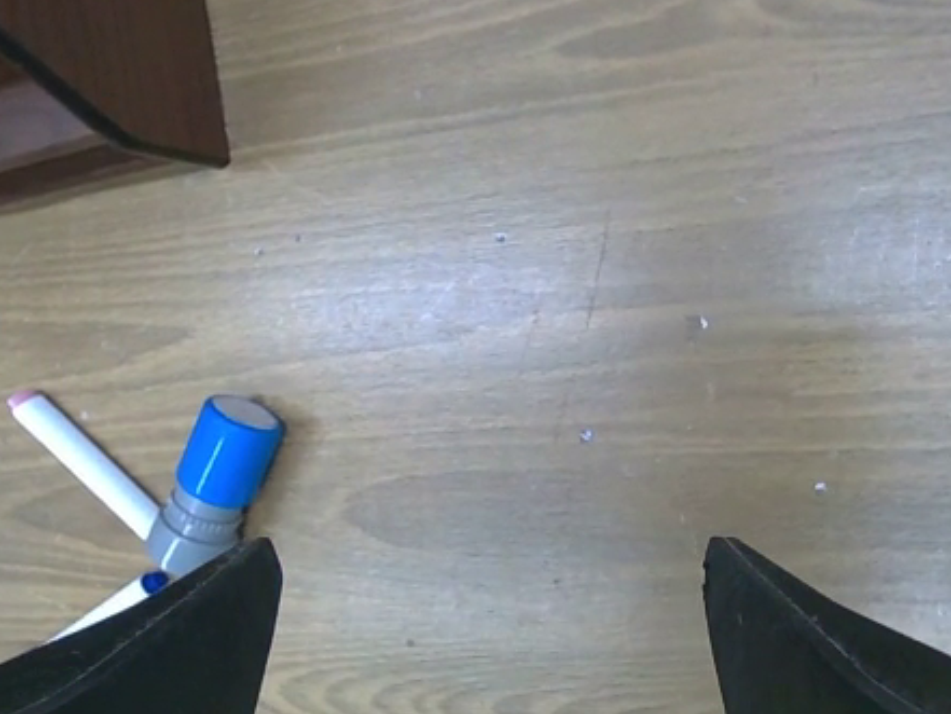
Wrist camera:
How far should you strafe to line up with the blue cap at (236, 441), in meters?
0.088 meters left

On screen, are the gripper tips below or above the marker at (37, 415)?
below

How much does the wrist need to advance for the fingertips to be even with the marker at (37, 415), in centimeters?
roughly 14.2 centimeters

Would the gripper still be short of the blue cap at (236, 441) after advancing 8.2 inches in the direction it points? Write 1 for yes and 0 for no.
0

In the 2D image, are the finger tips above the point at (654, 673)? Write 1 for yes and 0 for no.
1

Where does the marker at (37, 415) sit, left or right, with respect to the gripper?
left

